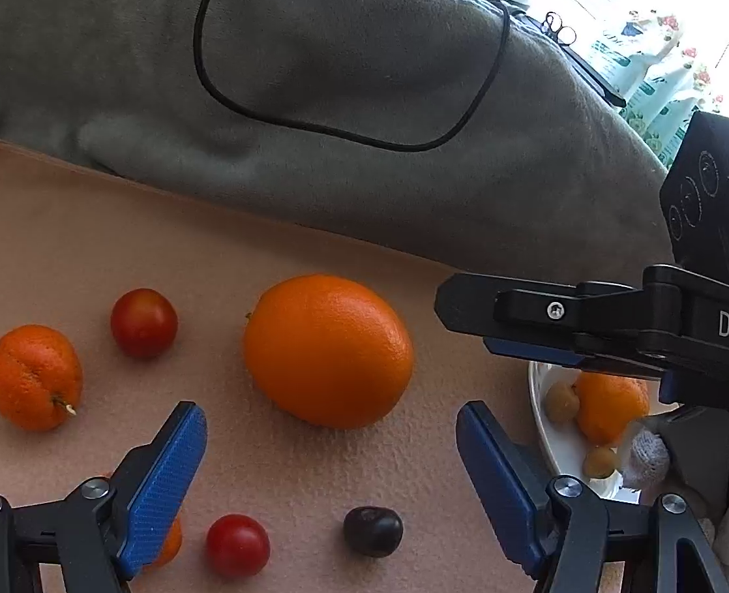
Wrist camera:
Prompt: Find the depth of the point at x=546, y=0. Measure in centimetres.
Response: 76.5

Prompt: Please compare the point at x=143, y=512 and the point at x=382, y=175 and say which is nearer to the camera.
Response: point at x=143, y=512

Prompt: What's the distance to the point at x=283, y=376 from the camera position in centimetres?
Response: 15.3

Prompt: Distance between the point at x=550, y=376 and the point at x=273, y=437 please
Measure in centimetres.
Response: 20.8

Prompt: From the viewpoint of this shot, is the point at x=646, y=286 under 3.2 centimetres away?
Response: No

